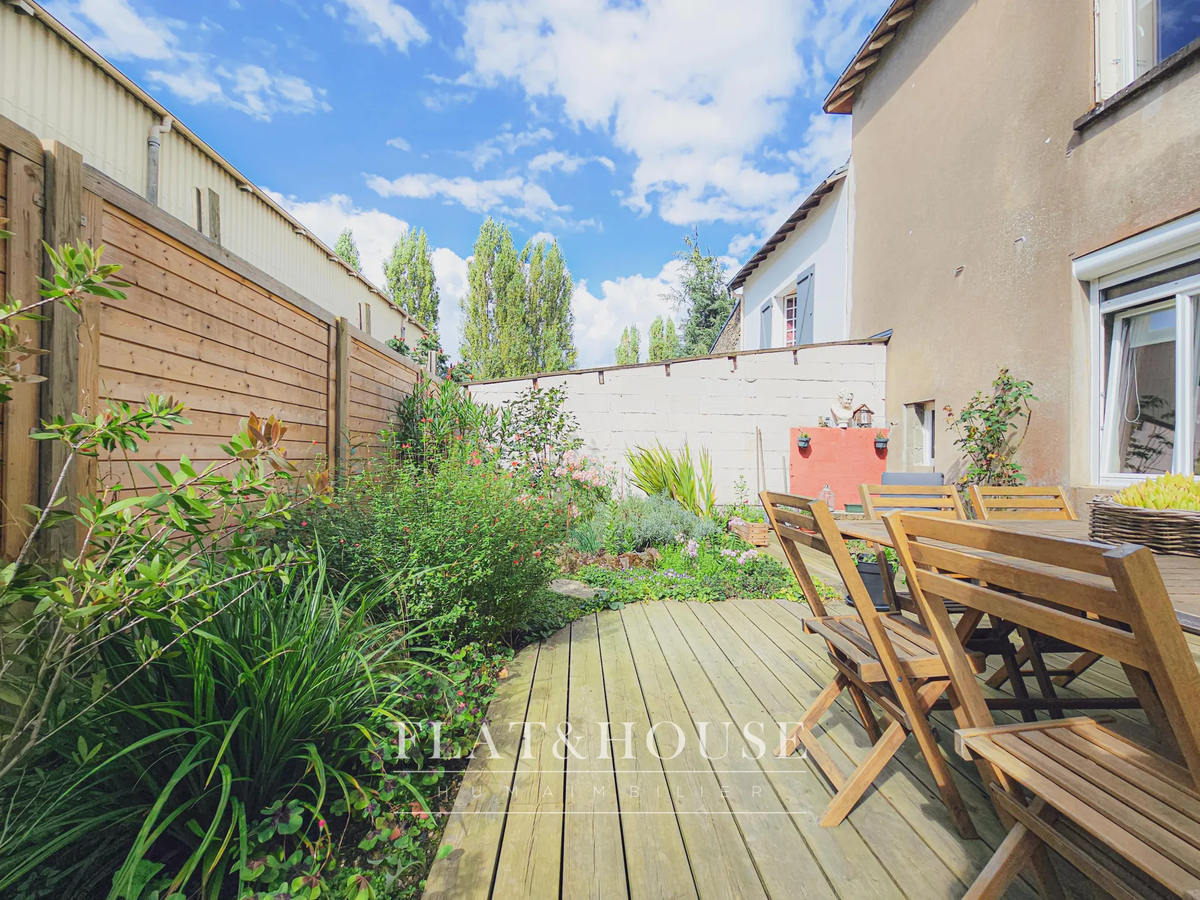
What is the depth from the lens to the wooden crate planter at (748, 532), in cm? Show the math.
Opposite edges: (728, 528), (767, 536)
Physical size across the line of sight ≈ 42.0 cm
Size in pixels = √((767 − 728)² + (536 − 528)²) = 40 px
Focal length ≈ 510 px
Depth = focal length × physical size / size in pixels = 510 × 42.0 / 40 = 535.5 cm
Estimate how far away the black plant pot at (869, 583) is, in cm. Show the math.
Opposite edges: (876, 562), (876, 610)
Physical size across the line of sight ≈ 28.4 cm
Size in pixels = 610 − 562 = 48 px
Depth = focal length × physical size / size in pixels = 510 × 28.4 / 48 = 301.8 cm
